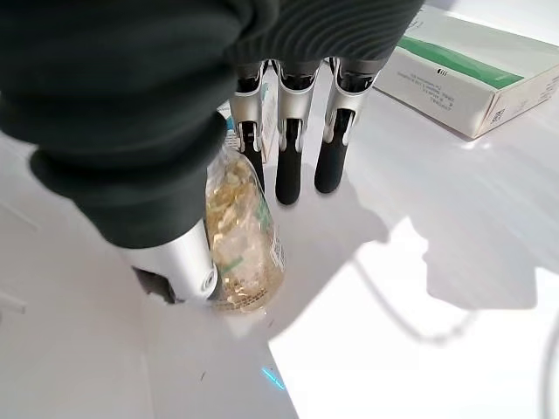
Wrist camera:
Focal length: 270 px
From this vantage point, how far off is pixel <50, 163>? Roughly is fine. About 2 inches.
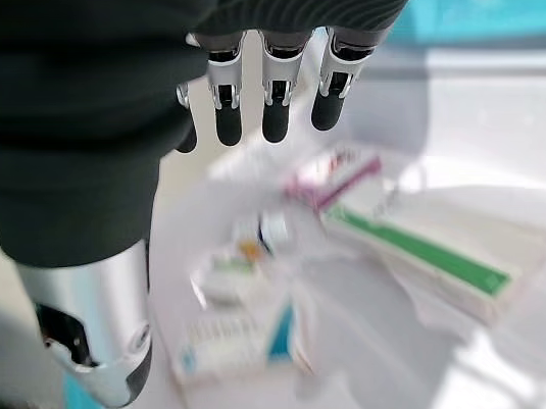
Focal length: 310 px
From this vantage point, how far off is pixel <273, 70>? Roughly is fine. About 5 inches.
